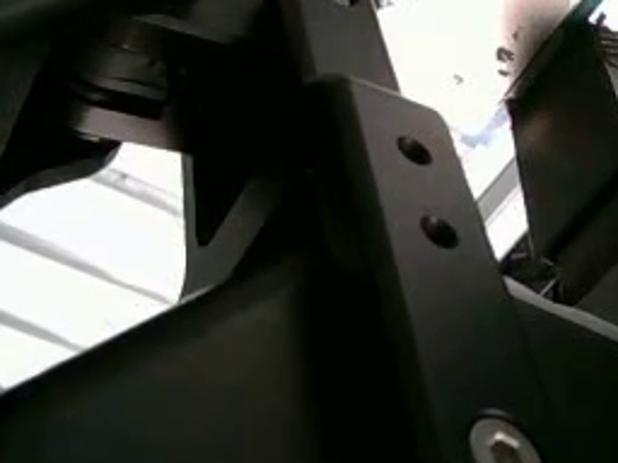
What's the z-distance of the spot at pixel (80, 456) from the camera? About 6.3 cm
Please report the distance between the lens and the spot at pixel (556, 314). About 9.4 cm
Depth reading at the spot at pixel (546, 353)? About 8.9 cm
What's the depth of the spot at pixel (529, 312) in this frame? About 9.2 cm
Work out how far the spot at pixel (39, 15) is from the spot at pixel (546, 353). About 5.7 cm
how far between the spot at pixel (529, 312) and the spot at pixel (556, 314) About 0.3 cm
The spot at pixel (80, 456) from the spot at pixel (201, 312), distance? About 1.7 cm
